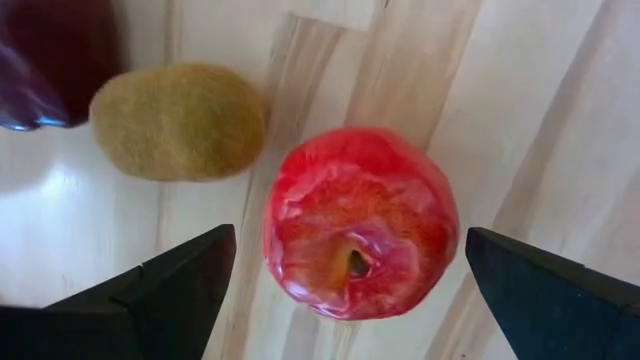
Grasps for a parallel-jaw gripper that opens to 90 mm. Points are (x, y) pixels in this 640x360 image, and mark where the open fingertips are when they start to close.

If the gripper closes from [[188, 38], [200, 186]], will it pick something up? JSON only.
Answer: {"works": true}

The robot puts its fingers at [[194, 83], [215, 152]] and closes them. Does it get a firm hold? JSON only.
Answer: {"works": false, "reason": "too_narrow"}

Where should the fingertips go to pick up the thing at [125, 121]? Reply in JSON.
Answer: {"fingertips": [[182, 38], [212, 188]]}

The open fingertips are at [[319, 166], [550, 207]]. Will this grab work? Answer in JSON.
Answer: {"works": false, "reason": "finger_hits_object"}

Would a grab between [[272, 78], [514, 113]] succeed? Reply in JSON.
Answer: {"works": false, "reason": "misses"}

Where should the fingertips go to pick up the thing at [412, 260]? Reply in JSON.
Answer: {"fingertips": [[260, 187], [470, 235]]}

